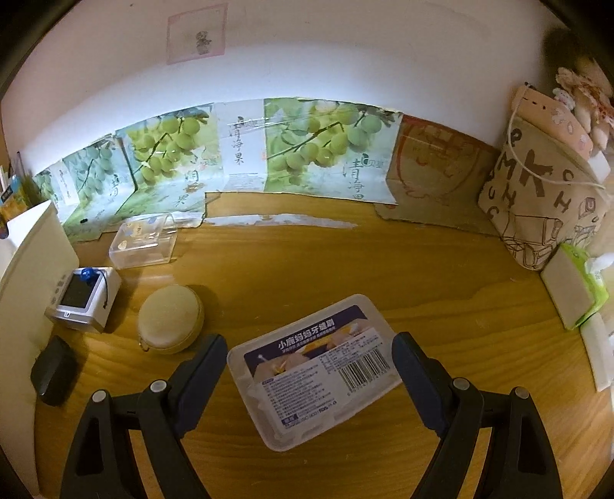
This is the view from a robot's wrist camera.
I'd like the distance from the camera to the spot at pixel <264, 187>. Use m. around 0.265 metres
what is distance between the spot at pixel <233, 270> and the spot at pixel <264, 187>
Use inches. around 5.0 inches
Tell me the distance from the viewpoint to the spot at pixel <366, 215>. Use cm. around 24.2 centimetres
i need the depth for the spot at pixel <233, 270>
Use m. around 0.186 metres
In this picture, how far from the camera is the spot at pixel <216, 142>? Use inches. around 9.6 inches
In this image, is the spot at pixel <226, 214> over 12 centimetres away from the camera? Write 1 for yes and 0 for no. 1
